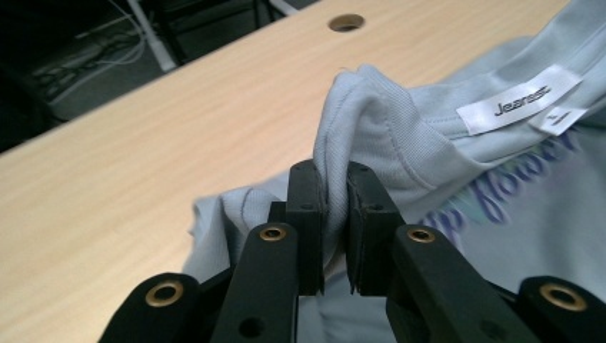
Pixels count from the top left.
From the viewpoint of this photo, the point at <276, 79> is 37.4 cm away.
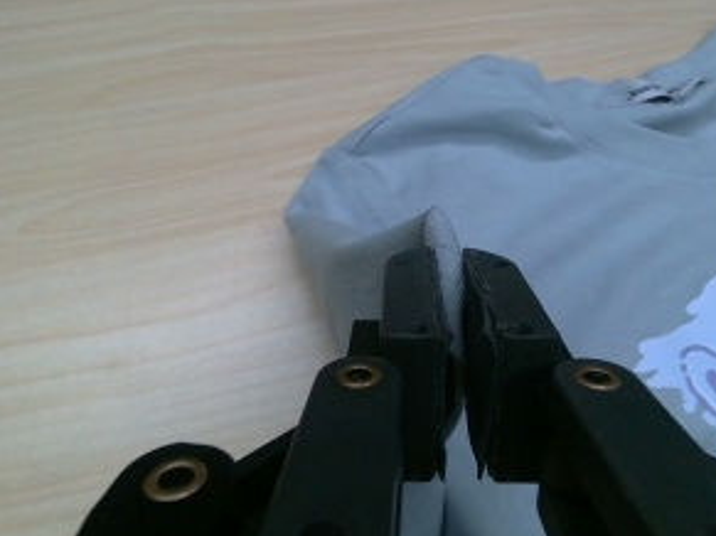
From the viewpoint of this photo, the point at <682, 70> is 26.9 cm away.
